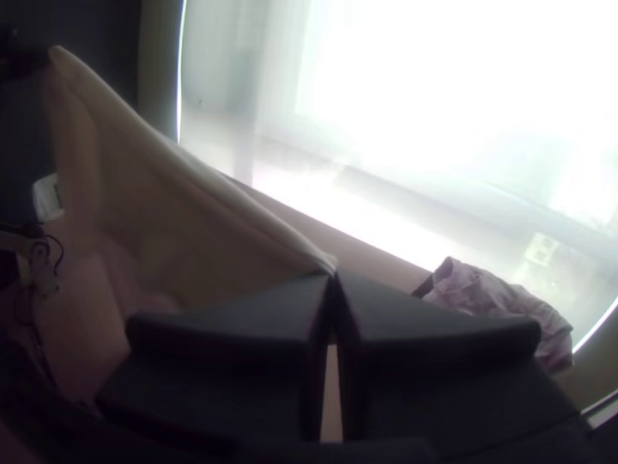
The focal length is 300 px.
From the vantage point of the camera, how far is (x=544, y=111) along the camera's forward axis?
18.25 inches

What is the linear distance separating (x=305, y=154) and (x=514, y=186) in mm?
619

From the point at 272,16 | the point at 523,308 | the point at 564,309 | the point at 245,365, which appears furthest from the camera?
the point at 272,16

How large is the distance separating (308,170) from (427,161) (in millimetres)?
382

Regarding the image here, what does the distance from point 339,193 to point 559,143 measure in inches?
25.40

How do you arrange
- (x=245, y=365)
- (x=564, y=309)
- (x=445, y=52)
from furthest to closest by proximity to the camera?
(x=564, y=309) → (x=445, y=52) → (x=245, y=365)

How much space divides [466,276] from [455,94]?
42.4 centimetres

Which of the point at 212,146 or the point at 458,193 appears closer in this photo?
the point at 458,193

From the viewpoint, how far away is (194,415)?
0.107ft

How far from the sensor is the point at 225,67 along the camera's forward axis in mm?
946

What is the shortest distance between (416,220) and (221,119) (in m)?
0.82

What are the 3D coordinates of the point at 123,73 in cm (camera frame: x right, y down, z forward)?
(-116.5, -90.4, 133.6)

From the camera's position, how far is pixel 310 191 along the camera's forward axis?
96.0 centimetres

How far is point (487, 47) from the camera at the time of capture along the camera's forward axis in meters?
0.48

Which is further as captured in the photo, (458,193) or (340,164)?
(340,164)

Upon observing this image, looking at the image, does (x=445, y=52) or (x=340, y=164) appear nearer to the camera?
(x=445, y=52)

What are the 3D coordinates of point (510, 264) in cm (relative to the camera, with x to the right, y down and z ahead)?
(54.5, 10.5, 67.0)

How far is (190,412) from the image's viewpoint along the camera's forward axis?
3.3cm

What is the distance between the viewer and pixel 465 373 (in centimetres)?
3.8

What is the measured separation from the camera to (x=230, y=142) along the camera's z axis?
1.09 m

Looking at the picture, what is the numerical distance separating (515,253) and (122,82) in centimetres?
208.0

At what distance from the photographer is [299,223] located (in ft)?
2.59

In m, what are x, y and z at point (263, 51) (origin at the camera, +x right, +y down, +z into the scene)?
(-0.163, -0.581, 0.824)
